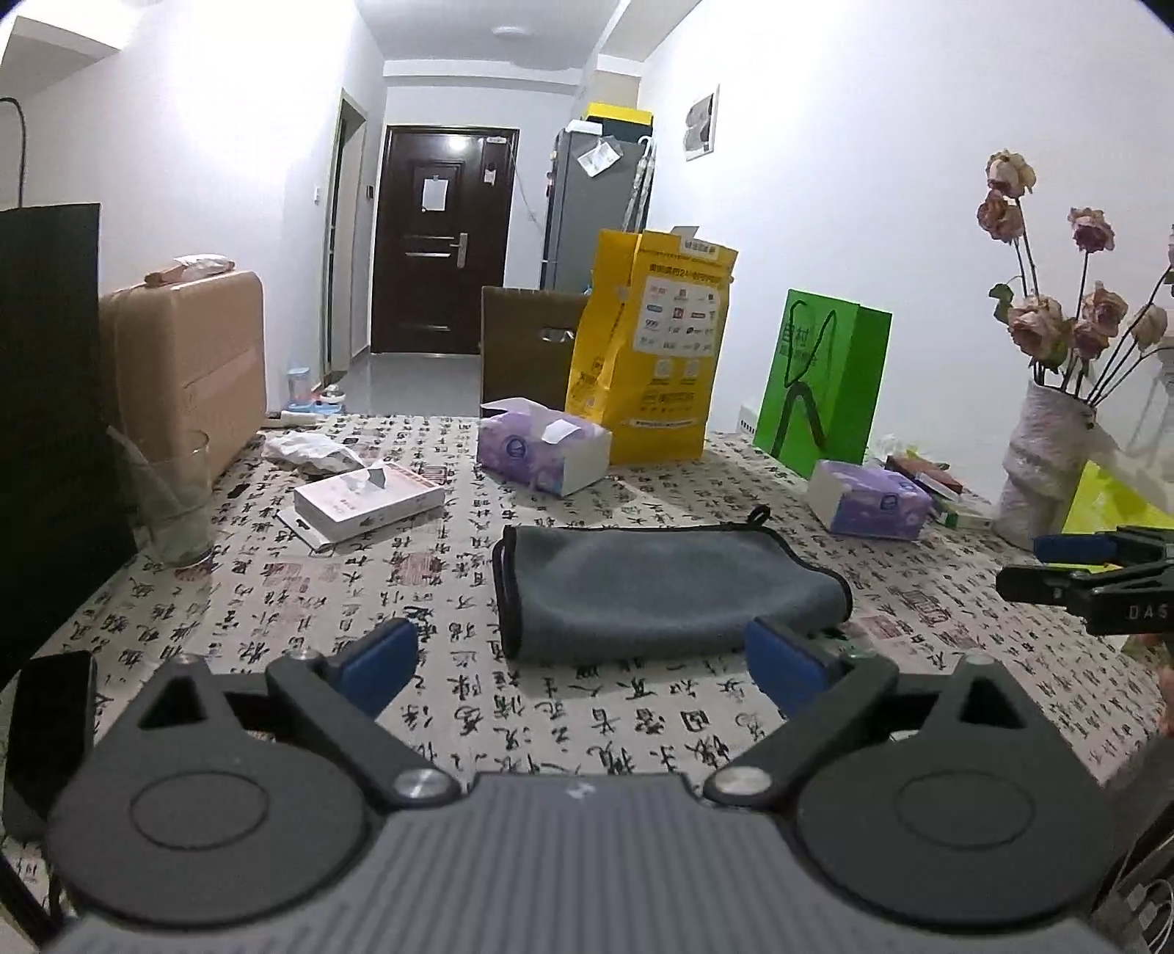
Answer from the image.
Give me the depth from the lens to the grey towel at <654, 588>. 0.441 meters.
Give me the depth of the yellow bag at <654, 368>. 0.658 meters.
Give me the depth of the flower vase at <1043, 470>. 0.572 meters.
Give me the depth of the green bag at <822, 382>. 0.734 meters.
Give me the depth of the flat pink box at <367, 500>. 0.508 meters.
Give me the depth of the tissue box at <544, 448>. 0.599 meters.
